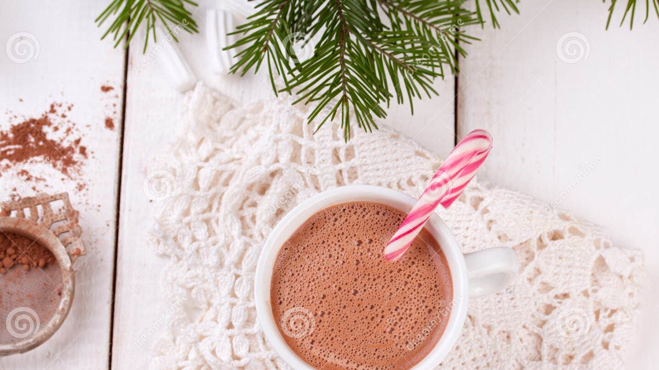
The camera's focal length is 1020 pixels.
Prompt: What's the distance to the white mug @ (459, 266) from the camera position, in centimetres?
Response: I'd estimate 41.9 centimetres.

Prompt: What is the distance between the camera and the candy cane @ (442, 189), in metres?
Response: The depth is 0.407 metres.

